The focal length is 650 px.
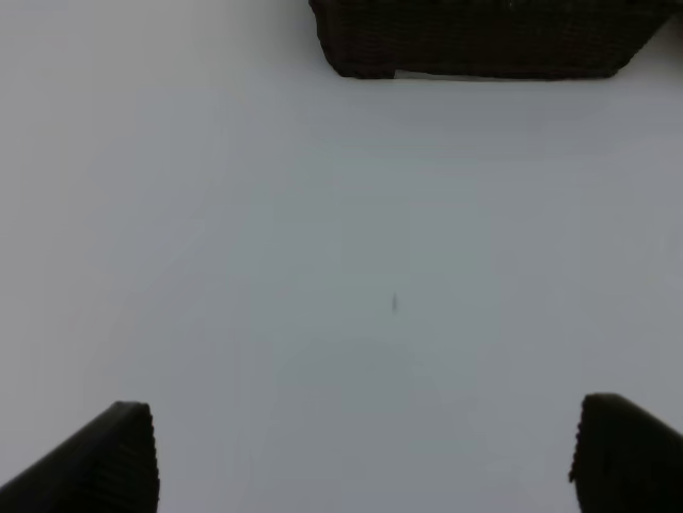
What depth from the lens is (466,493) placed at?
347mm

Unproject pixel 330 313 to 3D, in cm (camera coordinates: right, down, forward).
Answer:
(-1.1, 3.2, 39.5)

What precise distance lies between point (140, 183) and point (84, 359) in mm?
126

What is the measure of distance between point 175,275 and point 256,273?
0.163 ft

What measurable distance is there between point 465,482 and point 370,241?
159 mm

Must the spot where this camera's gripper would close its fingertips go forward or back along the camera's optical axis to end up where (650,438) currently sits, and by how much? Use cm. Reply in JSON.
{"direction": "back", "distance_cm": 2.4}

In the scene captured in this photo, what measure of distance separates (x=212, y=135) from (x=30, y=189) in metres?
0.12

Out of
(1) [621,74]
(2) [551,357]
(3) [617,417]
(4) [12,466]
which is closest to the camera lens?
(3) [617,417]

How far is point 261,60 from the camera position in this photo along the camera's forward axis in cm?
49.9

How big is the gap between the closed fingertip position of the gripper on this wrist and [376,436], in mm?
245

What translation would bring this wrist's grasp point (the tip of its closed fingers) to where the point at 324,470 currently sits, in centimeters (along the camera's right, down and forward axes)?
(-1.6, 8.2, 22.5)

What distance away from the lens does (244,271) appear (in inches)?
16.01

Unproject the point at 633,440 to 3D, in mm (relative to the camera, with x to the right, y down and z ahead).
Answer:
(44, 28, 101)

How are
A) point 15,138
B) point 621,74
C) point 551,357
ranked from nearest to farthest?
point 551,357
point 15,138
point 621,74

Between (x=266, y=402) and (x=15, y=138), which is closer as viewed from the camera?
(x=266, y=402)

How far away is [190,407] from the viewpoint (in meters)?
0.36

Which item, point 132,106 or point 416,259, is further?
point 132,106

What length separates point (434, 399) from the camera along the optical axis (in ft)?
1.22

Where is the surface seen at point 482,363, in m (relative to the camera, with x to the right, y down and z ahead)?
(0.080, 0.061, 0.384)

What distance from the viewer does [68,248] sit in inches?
16.03

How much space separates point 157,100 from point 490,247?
0.851 ft

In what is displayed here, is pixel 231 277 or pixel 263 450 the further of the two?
pixel 231 277

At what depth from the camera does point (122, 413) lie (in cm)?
11.3

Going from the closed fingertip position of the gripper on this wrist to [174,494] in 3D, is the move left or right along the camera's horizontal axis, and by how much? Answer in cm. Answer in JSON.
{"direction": "left", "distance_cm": 9.3}

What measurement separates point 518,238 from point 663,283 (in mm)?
94

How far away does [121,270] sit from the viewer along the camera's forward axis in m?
0.40

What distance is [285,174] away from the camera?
447 mm
